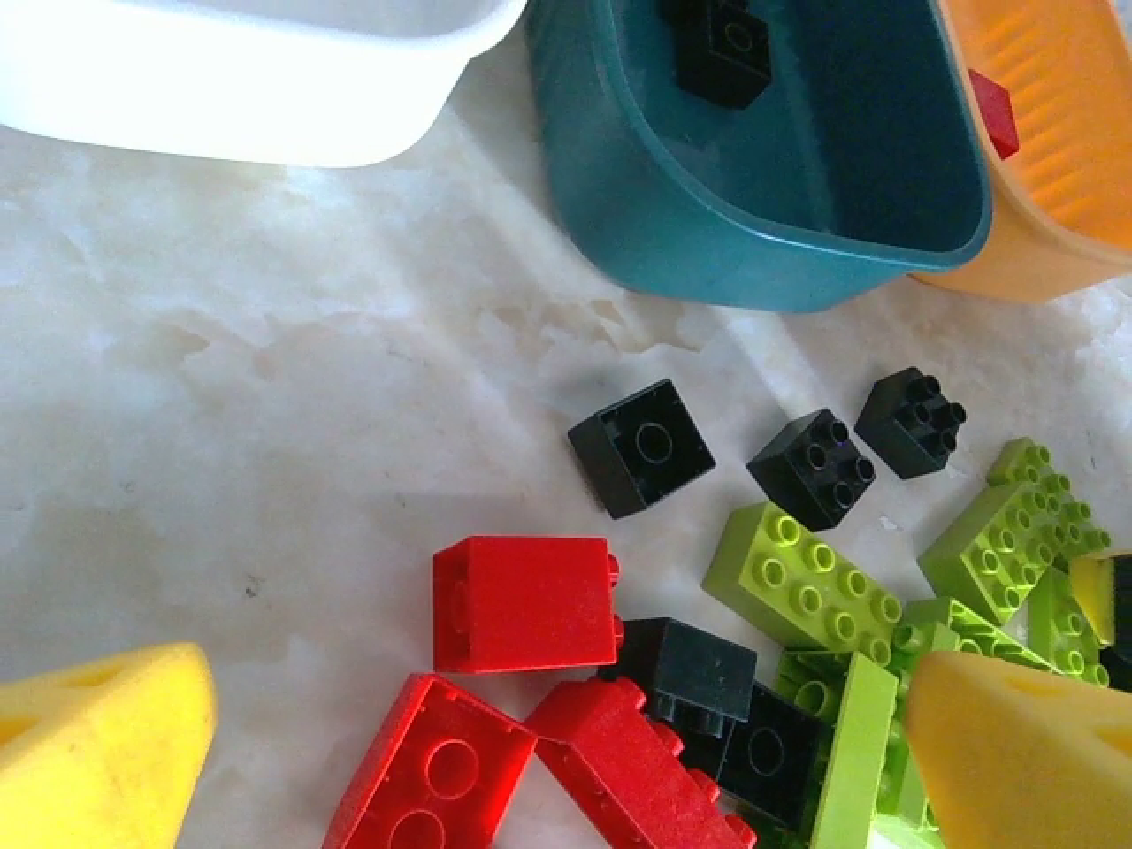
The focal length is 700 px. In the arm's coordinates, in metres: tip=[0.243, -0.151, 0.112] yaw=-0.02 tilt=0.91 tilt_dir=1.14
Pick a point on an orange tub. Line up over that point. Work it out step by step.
Orange tub: pixel (1058, 239)
Spot straight below the gripper: (387, 686)
Gap right in the picture ≈ 0.231 m
Gap up in the picture ≈ 0.164 m
Picture right, in the arm's axes = (cos(yaw), sin(yaw)) = (cos(-0.02), sin(-0.02)) = (1.000, -0.020)
Picture up, in the arm's axes = (-sin(yaw), cos(yaw)) = (0.020, 1.000)
Move = gap right × picture right + gap up × picture up = 0.231 × (1.000, -0.020) + 0.164 × (0.020, 1.000) = (0.234, 0.159) m
Goal = tip + move = (0.243, -0.151) + (0.234, 0.159) = (0.477, 0.008) m
Distance to move = √(0.234² + 0.159²) = 0.283 m
Lined up to begin with (within 0.02 m)? 0.283 ≥ 0.02, so no
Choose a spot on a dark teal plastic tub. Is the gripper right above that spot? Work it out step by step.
Dark teal plastic tub: pixel (796, 202)
Spot straight below the gripper: (387, 686)
Gap right in the picture ≈ 0.159 m
Gap up in the picture ≈ 0.198 m
Picture right, in the arm's axes = (cos(yaw), sin(yaw)) = (cos(-0.02), sin(-0.02)) = (1.000, -0.020)
Picture up, in the arm's axes = (-sin(yaw), cos(yaw)) = (0.020, 1.000)
Move = gap right × picture right + gap up × picture up = 0.159 × (1.000, -0.020) + 0.198 × (0.020, 1.000) = (0.163, 0.195) m
Goal = tip + move = (0.243, -0.151) + (0.163, 0.195) = (0.406, 0.044) m
Distance to move = √(0.163² + 0.195²) = 0.254 m
Lined up (within 0.02 m)? 0.254 ≥ 0.02, so no
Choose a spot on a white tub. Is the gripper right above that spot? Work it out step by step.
White tub: pixel (257, 80)
Spot straight below the gripper: (387, 686)
Gap right in the picture ≈ -0.054 m
Gap up in the picture ≈ 0.131 m
Picture right, in the arm's axes = (cos(yaw), sin(yaw)) = (cos(-0.02), sin(-0.02)) = (1.000, -0.020)
Picture up, in the arm's axes = (-sin(yaw), cos(yaw)) = (0.020, 1.000)
Move = gap right × picture right + gap up × picture up = -0.054 × (1.000, -0.020) + 0.131 × (0.020, 1.000) = (-0.051, 0.132) m
Goal = tip + move = (0.243, -0.151) + (-0.051, 0.132) = (0.192, -0.019) m
Distance to move = √((-0.051)² + 0.132²) = 0.142 m
Lined up (within 0.02 m)? 0.142 ≥ 0.02, so no
